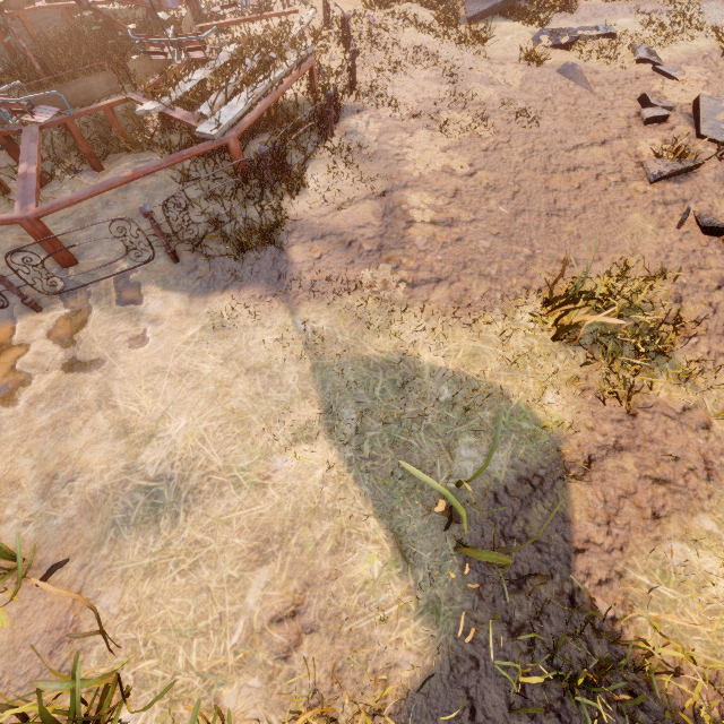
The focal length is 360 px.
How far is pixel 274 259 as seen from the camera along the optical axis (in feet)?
17.6

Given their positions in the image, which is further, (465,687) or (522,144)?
(522,144)

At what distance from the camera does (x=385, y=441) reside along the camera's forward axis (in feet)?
13.0

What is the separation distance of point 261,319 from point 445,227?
3.17 m

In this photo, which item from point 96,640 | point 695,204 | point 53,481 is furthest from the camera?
point 695,204

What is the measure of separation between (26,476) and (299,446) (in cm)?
292

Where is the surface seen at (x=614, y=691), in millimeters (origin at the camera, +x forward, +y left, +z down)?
(2867, -2003, 2612)

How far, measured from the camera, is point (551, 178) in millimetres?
6547

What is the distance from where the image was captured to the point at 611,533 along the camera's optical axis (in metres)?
3.45

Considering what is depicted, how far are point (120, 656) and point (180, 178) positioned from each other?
22.0 ft

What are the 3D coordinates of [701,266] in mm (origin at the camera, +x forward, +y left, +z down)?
(5547, -5209, -1465)

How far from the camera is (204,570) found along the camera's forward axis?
336 cm

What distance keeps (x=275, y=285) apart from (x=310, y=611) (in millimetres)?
3837

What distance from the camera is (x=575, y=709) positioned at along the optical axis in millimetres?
2654

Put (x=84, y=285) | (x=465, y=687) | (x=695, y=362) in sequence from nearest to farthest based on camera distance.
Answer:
(x=465, y=687) → (x=695, y=362) → (x=84, y=285)

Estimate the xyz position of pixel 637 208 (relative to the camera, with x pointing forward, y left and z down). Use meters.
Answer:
(6.29, -4.78, -2.66)

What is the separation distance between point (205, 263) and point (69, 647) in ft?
15.5

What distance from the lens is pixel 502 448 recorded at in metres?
3.89

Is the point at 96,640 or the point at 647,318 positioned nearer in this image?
the point at 96,640

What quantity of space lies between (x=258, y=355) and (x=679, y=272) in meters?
6.03

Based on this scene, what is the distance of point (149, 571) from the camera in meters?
3.37

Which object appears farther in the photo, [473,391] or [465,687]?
[473,391]

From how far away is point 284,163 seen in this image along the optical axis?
6195 millimetres
